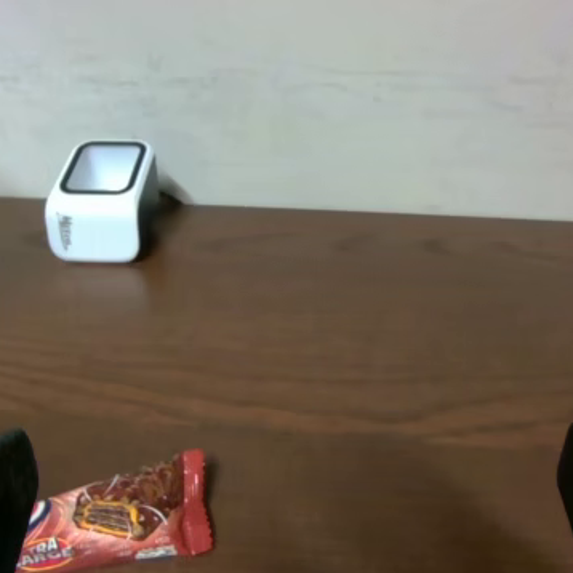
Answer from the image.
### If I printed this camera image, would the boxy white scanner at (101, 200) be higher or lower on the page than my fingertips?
higher

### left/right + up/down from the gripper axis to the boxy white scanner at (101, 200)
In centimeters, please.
17.4 to the left, 5.3 down

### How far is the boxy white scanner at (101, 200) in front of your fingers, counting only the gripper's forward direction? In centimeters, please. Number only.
38.7

